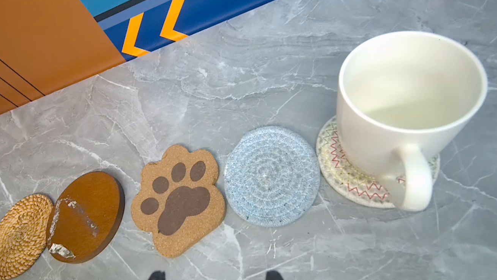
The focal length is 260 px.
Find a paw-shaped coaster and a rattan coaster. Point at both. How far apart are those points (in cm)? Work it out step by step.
Paw-shaped coaster: pixel (178, 205), depth ≈ 29.6 cm
Rattan coaster: pixel (16, 248), depth ≈ 34.2 cm
Offset across the image ≈ 23.4 cm
Depth offset = 34.2 − 29.6 = 4.6 cm
Distance = √(offset across the image² + depth offset²) = √(23.4² + 4.6²) = 23.8 cm
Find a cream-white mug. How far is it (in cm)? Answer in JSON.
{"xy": [411, 93], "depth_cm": 21.3}
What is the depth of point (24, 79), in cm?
51.8
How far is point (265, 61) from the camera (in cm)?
37.0
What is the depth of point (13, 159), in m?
0.446
